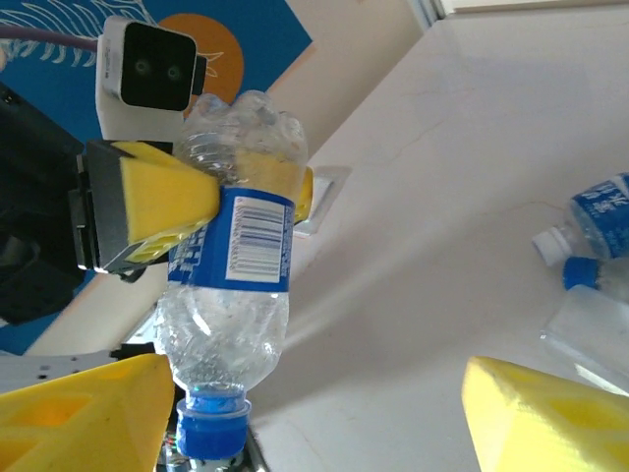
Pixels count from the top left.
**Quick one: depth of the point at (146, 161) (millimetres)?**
The camera is 152mm from the point at (146, 161).

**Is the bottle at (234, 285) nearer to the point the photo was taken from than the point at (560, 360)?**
yes

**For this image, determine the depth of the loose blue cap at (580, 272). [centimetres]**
Approximately 30.8cm.

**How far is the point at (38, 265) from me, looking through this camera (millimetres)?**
Looks like 260mm.

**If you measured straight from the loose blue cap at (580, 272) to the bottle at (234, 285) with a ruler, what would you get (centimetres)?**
My estimate is 29.1cm.

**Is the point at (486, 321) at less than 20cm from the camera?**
no

